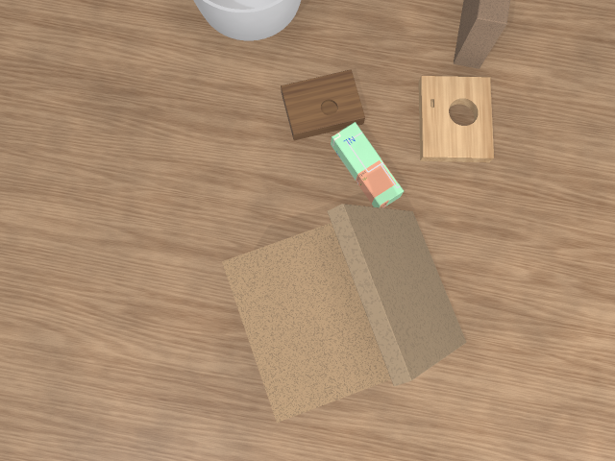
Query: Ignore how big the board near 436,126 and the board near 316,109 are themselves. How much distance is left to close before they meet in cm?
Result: 5.6
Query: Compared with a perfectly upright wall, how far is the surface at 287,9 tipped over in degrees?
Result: 6
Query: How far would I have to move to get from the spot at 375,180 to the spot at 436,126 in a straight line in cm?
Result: 8.6
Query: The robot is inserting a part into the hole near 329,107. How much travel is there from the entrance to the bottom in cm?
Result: 0.5
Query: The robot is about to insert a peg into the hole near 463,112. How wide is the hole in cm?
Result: 2.9
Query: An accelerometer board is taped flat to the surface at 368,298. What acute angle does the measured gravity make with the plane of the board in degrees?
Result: 60
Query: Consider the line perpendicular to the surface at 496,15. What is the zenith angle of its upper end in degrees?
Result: 1
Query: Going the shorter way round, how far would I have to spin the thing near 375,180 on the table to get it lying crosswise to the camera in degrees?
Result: 57
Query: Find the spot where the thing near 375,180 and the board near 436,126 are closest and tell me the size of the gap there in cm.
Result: 3.8
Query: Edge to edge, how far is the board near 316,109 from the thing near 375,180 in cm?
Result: 0.4
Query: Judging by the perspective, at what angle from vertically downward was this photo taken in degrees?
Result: 12
